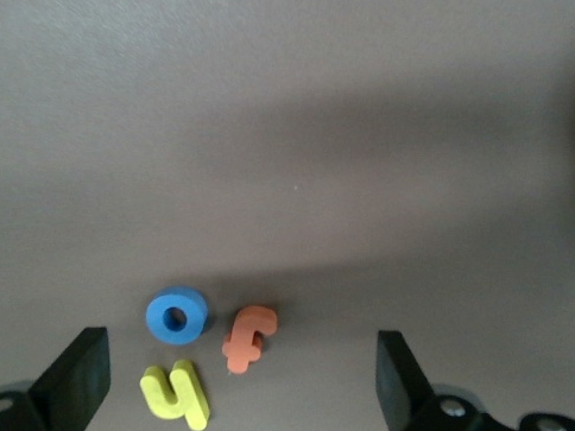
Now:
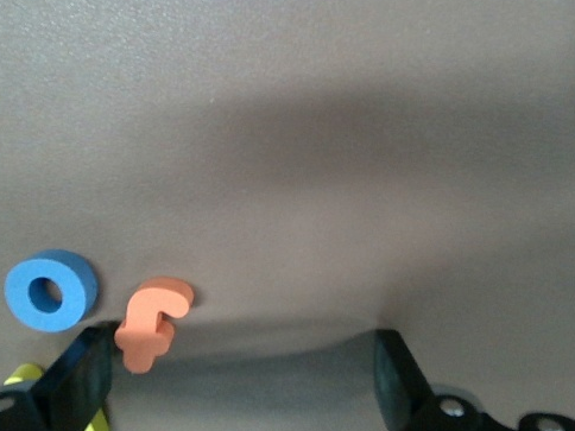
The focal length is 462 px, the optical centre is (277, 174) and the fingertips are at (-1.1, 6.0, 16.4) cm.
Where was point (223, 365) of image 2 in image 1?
[295, 366]
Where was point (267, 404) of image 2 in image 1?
[323, 393]
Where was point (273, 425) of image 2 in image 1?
[328, 409]
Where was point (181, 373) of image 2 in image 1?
[266, 373]
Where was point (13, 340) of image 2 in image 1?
[143, 348]
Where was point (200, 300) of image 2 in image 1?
[282, 322]
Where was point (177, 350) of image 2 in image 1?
[266, 357]
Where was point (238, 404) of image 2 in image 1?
[305, 394]
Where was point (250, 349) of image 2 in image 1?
[312, 353]
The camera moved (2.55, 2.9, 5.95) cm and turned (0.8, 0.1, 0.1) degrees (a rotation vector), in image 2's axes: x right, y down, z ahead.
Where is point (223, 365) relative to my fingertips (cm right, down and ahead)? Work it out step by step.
In image 1: (295, 366)
Lens distortion: small
With the camera's turn undone = (295, 366) rotated by (-0.8, -0.1, -0.1) degrees = (295, 374)
Shift in x = 295 - 223 = 72 px
Pixels from centre = 295 - 277 = 18 px
Depth = (focal length · move right - pixels from centre · move ahead) / shift = (462 · 2.55 - 18 · 5.95) / 72 = (1178.1 - 107.1) / 72 = 1071 / 72 = 14.9 cm
Right of the camera = (x - centre x) · depth / focal length = (223 - 277) · 14.9 / 462 = -1.7 cm
Down from the camera = (y - centre y) · depth / focal length = (365 - 174) · 14.9 / 462 = 6.2 cm
Offset = (right, down, depth) - fingertips = (-1.7, 6.2, 14.9) - (-1.1, 6.0, 16.4) = (-0.6, 0.2, -1.5) cm
Between the fingers? yes
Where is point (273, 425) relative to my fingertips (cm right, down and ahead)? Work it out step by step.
In image 1: (328, 409)
Lens distortion: small
With the camera's turn undone = (328, 409) rotated by (-0.8, -0.1, -0.1) degrees = (328, 417)
Shift in x = 328 - 273 = 55 px
Pixels from centre = 328 - 277 = 51 px
Depth = (focal length · move right - pixels from centre · move ahead) / shift = (462 · 2.55 - 51 · 5.95) / 55 = (1178.1 - 303.45) / 55 = 874.65 / 55 = 15.9 cm
Right of the camera ≈ -0.1 cm
Down from the camera ≈ 8.8 cm
Offset = (right, down, depth) - fingertips = (-0.1, 8.8, 15.9) - (-1.1, 6.0, 16.4) = (1.0, 2.8, -0.5) cm
Between the fingers? no
